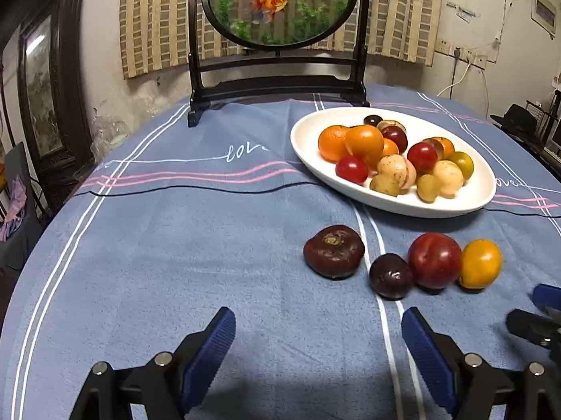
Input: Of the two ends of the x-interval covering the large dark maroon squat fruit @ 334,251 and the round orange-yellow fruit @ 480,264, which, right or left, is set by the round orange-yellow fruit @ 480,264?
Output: right
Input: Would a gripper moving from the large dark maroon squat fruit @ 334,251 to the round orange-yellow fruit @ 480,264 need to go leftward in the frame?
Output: no
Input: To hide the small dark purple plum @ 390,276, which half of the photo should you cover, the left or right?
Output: right
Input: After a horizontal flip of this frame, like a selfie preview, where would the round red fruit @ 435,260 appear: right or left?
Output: left
